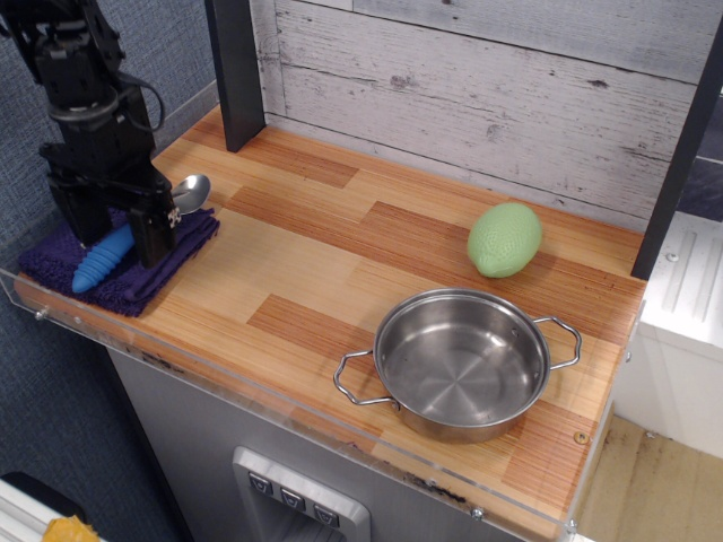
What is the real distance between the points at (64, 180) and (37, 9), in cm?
13.6
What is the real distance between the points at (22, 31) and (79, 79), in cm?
4.0
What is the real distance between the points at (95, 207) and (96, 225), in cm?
1.3
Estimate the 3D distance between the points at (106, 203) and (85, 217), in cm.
3.1
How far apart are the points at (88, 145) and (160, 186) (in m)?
0.047
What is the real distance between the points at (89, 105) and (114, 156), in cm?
3.6
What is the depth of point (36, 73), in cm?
38.0
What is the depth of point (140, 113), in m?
0.420
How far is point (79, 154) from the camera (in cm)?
40.9
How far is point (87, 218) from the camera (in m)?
0.462
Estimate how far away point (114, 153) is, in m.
0.411
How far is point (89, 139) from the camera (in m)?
0.395
